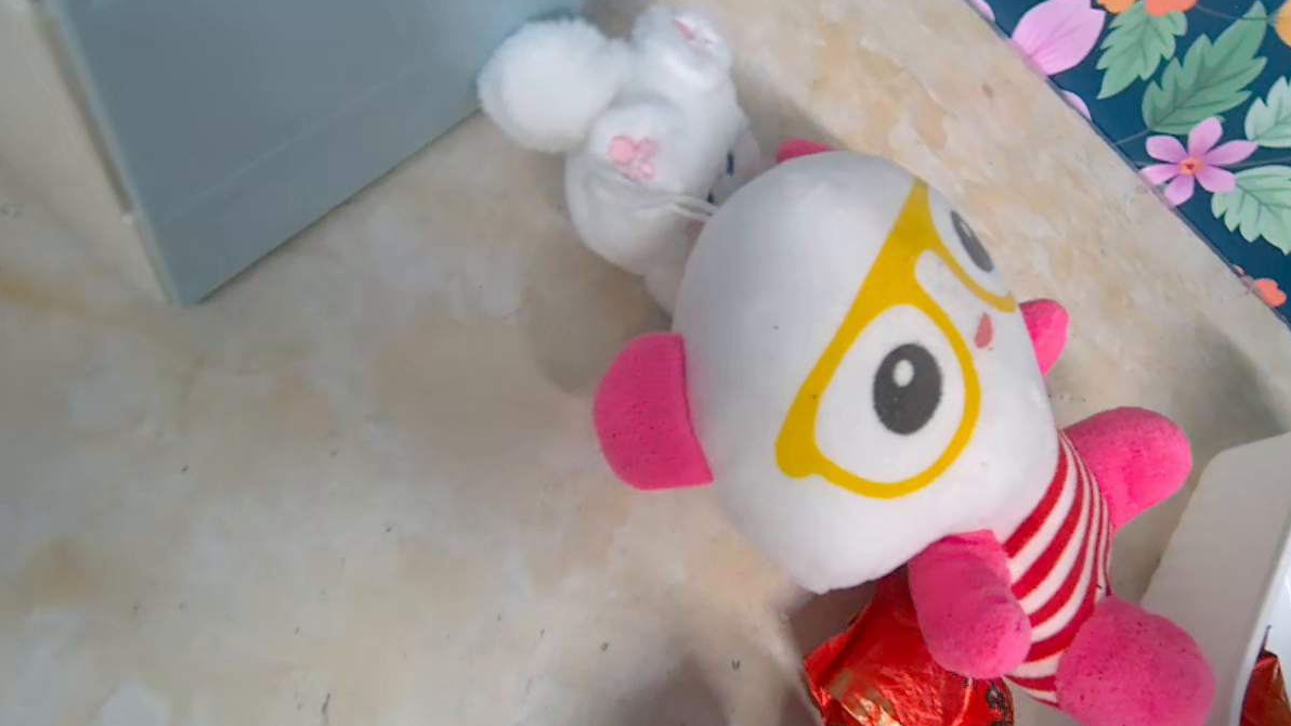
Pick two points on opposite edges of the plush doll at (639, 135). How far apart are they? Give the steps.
Physical span ≈ 5.8 cm
Endpoints: (566, 191), (730, 67)
Span in pixels = √((730 − 566)² + (191 − 67)²) = 206 px
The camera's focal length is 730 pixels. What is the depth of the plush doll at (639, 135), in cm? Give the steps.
Distance from the camera = focal length × physical span ÷ span in pixels = 730 × 5.8 ÷ 206 = 20.6 cm
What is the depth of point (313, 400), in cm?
18.5
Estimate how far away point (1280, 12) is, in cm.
36.5
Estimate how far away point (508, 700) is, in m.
0.195
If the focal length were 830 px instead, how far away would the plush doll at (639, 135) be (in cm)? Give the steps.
Distance from the camera = focal length × physical span ÷ span in pixels = 830 × 5.8 ÷ 206 = 23.4 cm
